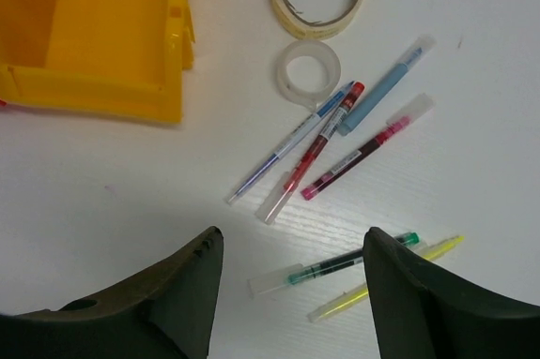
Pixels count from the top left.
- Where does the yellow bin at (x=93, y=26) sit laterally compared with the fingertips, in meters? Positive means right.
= -0.155
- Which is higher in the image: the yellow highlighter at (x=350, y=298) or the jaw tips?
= the jaw tips
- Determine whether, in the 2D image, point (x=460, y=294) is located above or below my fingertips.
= below
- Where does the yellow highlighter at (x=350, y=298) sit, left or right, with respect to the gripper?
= right
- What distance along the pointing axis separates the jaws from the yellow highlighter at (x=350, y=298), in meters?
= 0.040
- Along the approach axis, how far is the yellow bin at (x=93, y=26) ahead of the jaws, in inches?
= 7.8
